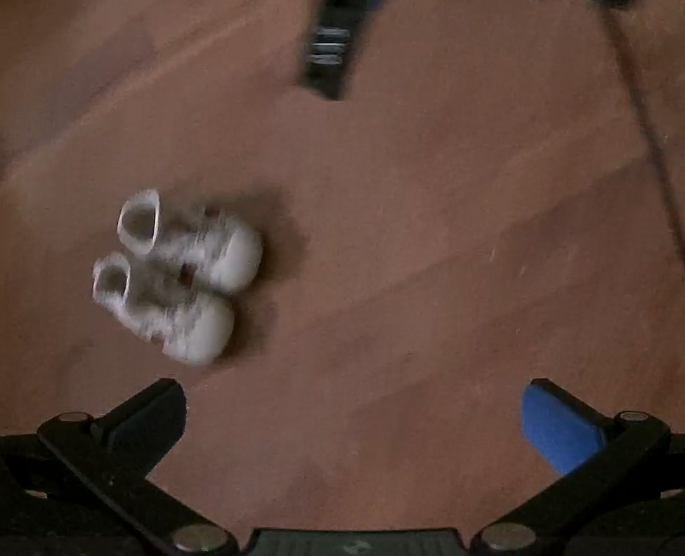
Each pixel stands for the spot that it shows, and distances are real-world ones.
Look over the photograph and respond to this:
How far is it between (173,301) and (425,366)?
216 mm

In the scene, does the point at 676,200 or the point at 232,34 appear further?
the point at 232,34

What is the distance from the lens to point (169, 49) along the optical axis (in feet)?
1.761

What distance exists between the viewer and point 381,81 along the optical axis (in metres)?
0.462

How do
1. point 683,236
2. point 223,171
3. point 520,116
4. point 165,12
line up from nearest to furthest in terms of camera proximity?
point 683,236 < point 520,116 < point 223,171 < point 165,12

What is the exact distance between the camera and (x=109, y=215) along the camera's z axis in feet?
1.680

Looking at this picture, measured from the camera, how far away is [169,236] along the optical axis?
0.431 metres

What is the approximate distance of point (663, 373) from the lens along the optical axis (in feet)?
1.179

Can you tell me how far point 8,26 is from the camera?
649 mm

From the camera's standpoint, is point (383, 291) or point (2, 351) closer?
point (383, 291)

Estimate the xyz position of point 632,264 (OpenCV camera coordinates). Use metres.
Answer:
(0.234, -0.009, 0.381)

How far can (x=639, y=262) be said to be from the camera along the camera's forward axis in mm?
379

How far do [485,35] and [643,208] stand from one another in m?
0.217

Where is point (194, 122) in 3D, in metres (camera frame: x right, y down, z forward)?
(-0.151, -0.157, 0.506)

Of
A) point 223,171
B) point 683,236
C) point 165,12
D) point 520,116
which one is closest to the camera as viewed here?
point 683,236

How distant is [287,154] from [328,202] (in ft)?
0.210

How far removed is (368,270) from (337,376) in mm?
91

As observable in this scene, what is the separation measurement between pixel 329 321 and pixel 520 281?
159 millimetres

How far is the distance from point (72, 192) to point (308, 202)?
287mm

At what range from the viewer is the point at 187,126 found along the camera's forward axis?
1.664 feet

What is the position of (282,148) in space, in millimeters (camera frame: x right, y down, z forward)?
(-56, -119, 474)

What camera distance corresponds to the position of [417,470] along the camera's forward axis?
396 millimetres

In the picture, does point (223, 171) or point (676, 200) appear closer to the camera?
point (676, 200)
